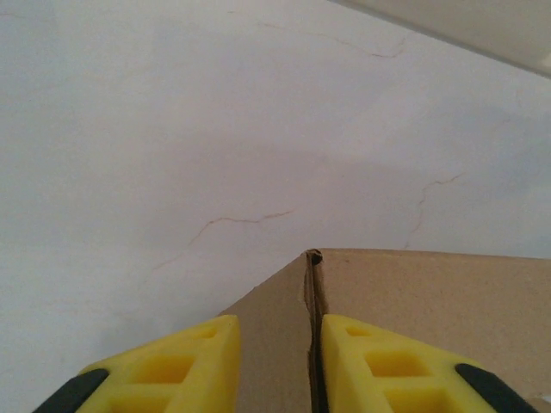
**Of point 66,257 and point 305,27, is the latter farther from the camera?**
yes

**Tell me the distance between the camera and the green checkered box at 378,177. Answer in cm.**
not found

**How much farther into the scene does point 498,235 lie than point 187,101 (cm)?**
9cm

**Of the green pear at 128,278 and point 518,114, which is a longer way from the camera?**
no green pear in this image

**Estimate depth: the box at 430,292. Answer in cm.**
12cm

